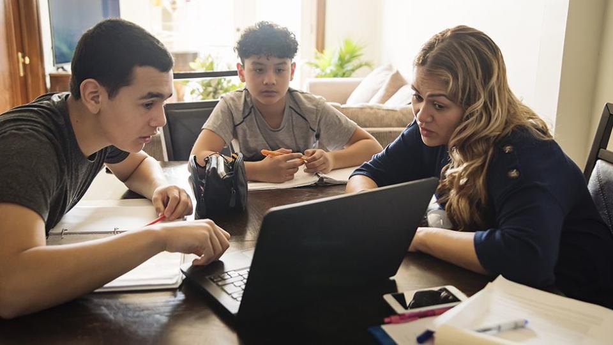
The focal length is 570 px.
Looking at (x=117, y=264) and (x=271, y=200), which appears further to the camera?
(x=271, y=200)

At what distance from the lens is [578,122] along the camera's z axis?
2.30 meters

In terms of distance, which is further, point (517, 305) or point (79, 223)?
point (79, 223)

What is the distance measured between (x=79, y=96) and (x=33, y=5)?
376cm

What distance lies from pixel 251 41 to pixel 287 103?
0.83 ft

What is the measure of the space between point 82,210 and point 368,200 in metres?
0.84

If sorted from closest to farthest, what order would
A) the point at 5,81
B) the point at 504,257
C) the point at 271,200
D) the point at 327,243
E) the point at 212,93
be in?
1. the point at 327,243
2. the point at 504,257
3. the point at 271,200
4. the point at 5,81
5. the point at 212,93

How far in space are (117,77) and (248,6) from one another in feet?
16.4

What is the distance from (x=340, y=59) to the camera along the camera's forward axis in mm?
5309

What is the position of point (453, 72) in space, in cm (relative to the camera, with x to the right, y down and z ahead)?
(31, -21, 121)

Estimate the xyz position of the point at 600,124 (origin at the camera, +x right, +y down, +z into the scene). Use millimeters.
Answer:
(729, -118, 1407)

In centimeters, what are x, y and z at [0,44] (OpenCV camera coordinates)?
(-216, -91, 401)

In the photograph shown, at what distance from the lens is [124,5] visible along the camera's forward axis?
5715 millimetres

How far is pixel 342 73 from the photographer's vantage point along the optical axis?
5320 millimetres

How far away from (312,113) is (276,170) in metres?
0.48

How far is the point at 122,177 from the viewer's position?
1595 mm

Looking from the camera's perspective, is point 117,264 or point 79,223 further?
point 79,223

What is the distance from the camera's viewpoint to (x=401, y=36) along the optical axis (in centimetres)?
473

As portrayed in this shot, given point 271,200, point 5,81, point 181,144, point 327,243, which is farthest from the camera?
point 5,81

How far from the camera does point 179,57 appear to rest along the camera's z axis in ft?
19.7

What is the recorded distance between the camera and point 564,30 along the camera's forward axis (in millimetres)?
2213

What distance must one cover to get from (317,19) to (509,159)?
4.75 meters

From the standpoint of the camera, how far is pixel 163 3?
5863 millimetres
